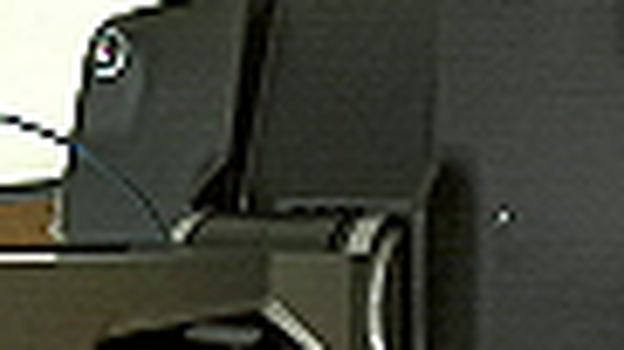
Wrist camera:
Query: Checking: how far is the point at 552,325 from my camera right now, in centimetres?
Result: Estimated at 42.8 cm.
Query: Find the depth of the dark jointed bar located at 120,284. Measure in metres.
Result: Maybe 0.239 m.
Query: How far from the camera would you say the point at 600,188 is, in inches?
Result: 17.1 in, roughly.
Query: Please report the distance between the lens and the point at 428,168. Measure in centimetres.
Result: Around 47.3 cm.
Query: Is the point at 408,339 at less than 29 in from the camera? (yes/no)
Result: yes
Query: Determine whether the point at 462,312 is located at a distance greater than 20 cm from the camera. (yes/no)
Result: yes
